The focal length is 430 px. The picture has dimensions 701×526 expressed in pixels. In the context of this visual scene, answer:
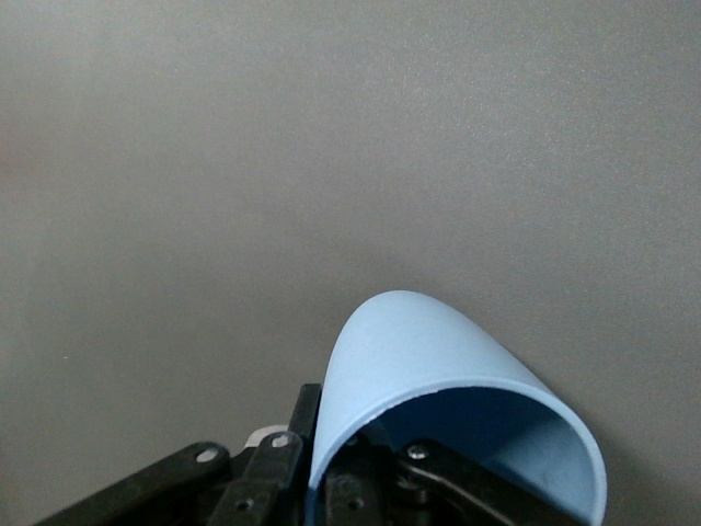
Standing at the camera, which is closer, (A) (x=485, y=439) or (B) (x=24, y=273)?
(A) (x=485, y=439)

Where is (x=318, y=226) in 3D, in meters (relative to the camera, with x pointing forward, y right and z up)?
(0.252, -0.021, 0.025)

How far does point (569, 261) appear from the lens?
18.2 centimetres

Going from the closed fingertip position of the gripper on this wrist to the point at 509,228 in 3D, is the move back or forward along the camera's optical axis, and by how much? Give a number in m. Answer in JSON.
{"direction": "forward", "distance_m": 0.031}

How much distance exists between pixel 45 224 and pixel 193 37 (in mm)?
258

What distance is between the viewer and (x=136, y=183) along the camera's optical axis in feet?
1.148

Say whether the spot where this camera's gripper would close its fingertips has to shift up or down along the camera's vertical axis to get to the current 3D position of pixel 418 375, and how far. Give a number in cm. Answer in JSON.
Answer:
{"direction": "up", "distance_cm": 3.5}

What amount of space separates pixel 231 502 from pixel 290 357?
0.170m

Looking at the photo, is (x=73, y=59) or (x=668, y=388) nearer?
(x=668, y=388)

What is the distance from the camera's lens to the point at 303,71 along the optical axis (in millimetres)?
262

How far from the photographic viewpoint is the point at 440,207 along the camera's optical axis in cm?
21.3

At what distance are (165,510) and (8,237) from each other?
20.59 inches

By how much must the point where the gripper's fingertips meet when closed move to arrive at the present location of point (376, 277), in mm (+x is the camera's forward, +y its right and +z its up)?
(67, 22, 57)

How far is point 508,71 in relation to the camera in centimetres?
19.8

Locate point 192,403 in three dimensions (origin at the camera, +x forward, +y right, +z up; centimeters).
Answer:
(30.5, -11.7, -9.8)

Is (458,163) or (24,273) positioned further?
(24,273)

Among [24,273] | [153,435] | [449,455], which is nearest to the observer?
[449,455]

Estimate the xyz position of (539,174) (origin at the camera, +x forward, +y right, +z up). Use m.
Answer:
(0.190, 0.083, 0.042)

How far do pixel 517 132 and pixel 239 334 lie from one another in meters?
0.206

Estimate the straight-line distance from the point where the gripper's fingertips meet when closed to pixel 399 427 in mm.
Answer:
47

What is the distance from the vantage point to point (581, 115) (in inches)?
7.16

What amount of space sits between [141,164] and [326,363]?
0.769 feet

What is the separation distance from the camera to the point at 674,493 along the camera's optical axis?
16.1 centimetres

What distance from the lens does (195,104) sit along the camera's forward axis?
315 millimetres

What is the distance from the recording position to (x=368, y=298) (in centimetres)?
23.3

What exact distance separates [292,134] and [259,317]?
11.8cm

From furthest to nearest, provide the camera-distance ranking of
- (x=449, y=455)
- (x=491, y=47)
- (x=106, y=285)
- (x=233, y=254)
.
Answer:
(x=106, y=285) → (x=233, y=254) → (x=491, y=47) → (x=449, y=455)
